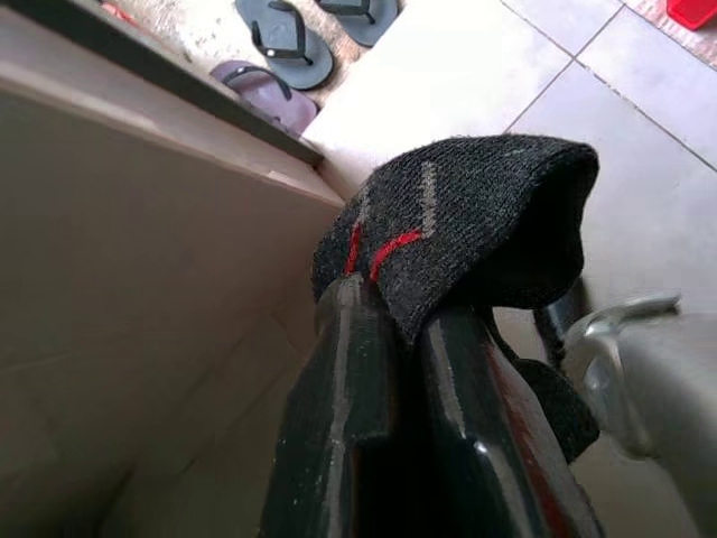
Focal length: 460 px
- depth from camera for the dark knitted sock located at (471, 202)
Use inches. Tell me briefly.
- Somewhere near 3.3 inches.
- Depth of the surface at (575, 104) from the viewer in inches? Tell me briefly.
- I'd estimate 24.5 inches.
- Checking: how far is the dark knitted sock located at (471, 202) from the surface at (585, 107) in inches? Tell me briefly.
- Approximately 25.2 inches.
